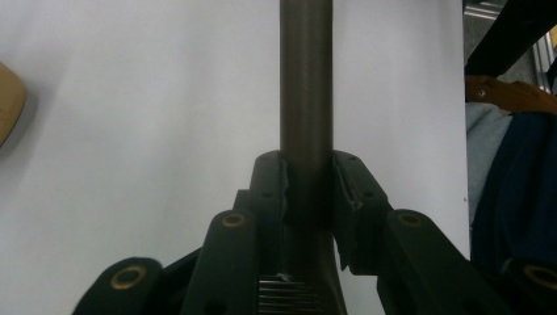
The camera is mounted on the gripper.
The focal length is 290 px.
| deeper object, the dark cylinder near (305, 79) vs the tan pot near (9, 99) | the tan pot |
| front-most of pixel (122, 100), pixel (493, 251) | pixel (122, 100) |
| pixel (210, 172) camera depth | 0.184 meters |
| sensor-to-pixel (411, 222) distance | 0.061 meters |
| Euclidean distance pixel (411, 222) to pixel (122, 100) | 0.196 meters |
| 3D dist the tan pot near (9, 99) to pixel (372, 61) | 0.244 meters |
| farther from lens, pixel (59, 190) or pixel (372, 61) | pixel (372, 61) |
